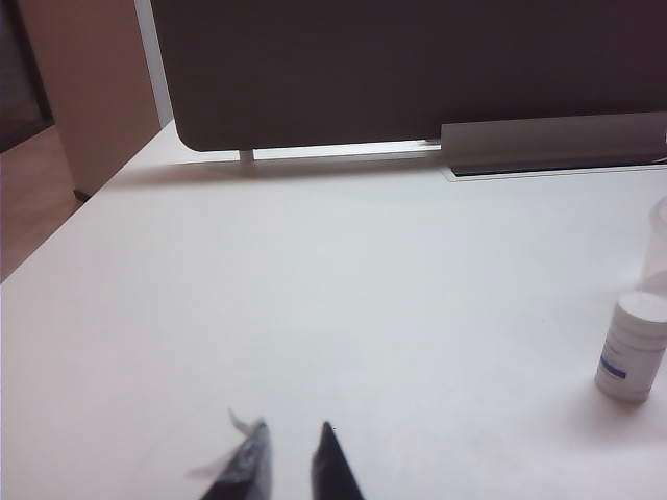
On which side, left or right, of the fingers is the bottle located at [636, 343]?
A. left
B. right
B. right
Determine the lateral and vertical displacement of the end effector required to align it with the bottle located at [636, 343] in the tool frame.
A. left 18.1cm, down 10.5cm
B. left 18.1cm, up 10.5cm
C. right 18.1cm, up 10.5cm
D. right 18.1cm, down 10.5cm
D. right 18.1cm, down 10.5cm
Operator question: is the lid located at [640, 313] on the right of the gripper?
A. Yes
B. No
A. Yes
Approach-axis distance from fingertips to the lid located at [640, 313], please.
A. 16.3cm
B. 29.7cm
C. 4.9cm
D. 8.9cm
A. 16.3cm
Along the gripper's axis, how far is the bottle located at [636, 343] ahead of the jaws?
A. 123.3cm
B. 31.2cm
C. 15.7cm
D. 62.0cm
C. 15.7cm
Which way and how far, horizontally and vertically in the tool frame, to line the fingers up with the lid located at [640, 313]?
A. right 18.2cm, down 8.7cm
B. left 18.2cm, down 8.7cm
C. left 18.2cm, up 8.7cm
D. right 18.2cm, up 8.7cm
A. right 18.2cm, down 8.7cm
